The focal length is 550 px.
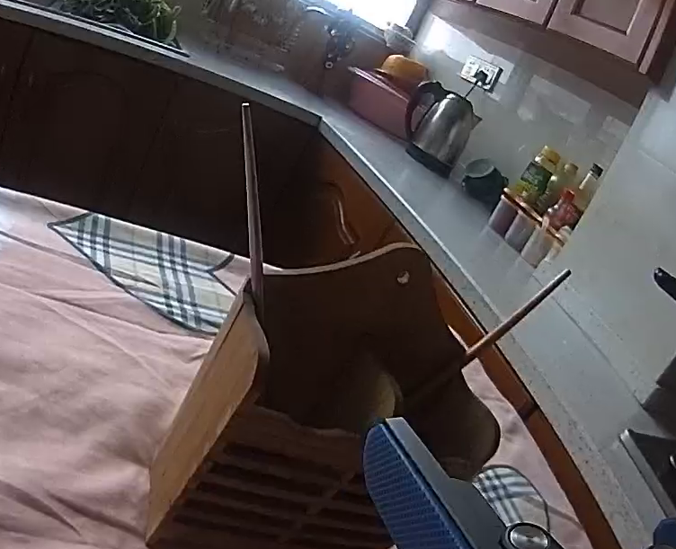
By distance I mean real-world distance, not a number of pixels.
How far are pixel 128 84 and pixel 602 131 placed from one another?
1.158 m

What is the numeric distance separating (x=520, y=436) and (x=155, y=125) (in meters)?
1.024

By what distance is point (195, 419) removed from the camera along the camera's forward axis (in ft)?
0.859

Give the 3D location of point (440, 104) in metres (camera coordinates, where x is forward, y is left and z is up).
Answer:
(1.498, -0.306, 0.462)

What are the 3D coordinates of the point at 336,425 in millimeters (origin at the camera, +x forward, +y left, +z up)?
(277, -2, -76)

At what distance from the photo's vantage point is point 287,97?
52.71 inches

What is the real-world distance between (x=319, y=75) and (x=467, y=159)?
1.713 ft

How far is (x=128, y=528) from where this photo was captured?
0.847 feet

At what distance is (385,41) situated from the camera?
190.7 centimetres

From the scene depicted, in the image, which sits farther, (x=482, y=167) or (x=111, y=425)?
(x=482, y=167)

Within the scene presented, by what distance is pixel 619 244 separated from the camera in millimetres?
938

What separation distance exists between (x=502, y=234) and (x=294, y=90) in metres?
0.699

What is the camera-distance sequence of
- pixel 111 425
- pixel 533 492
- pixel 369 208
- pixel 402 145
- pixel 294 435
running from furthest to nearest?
pixel 402 145 > pixel 369 208 > pixel 533 492 > pixel 111 425 > pixel 294 435

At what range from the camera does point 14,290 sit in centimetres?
35.0

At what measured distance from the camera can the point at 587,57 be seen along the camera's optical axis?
43.66 inches

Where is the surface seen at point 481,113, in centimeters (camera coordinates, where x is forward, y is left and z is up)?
(165.7, -47.2, 48.5)

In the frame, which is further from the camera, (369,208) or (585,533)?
(369,208)

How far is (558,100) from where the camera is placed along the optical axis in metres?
1.413

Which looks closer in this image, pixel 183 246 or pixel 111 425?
pixel 111 425

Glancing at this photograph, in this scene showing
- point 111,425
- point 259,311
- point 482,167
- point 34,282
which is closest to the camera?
point 259,311

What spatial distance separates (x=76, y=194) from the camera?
122.6cm

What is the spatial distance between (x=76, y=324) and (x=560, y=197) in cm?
120.9

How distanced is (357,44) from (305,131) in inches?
24.12
